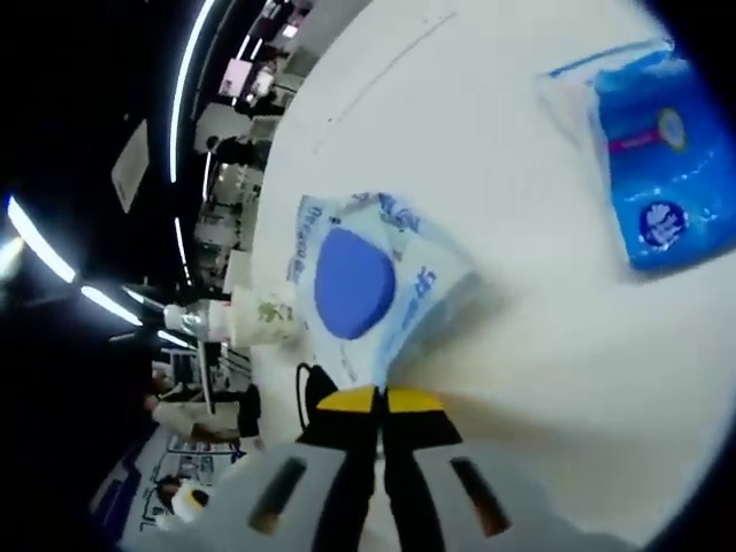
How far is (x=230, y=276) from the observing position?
174.9 cm

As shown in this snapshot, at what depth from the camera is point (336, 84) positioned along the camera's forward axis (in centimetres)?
32.1

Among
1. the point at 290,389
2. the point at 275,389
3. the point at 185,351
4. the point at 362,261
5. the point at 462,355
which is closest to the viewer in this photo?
the point at 462,355

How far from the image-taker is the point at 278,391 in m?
0.342

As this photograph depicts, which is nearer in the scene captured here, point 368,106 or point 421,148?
point 421,148

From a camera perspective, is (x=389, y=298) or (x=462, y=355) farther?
(x=389, y=298)

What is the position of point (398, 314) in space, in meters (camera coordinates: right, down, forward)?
(0.010, 0.018, 0.124)

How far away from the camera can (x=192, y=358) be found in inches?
141.18

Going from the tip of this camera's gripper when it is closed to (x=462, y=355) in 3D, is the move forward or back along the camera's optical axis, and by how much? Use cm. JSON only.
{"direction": "back", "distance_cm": 2.0}

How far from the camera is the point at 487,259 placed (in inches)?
4.10

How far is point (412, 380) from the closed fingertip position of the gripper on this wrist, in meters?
0.009

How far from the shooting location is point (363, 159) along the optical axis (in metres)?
0.202

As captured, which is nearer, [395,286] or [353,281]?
[395,286]

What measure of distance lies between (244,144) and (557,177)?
379.8 centimetres

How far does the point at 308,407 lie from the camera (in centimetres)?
21.8

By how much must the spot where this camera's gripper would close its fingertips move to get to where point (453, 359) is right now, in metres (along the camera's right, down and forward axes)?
(0.026, -0.015, -0.016)

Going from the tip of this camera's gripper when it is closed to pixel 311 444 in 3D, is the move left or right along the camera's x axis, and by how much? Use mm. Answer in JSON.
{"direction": "left", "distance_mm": 33}

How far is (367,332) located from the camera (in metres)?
0.145

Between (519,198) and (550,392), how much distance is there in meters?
0.085

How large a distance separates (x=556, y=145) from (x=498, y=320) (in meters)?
0.087

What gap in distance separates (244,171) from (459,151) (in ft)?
14.929

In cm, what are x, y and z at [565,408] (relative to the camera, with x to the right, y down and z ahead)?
(7.4, 5.1, 6.3)

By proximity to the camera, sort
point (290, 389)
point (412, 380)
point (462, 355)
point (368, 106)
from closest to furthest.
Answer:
point (462, 355) < point (412, 380) < point (368, 106) < point (290, 389)

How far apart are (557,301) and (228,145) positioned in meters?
3.838

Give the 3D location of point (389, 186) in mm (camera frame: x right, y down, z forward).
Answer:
(8, -68, 168)

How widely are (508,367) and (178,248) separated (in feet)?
20.371

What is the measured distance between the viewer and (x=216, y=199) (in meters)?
4.239
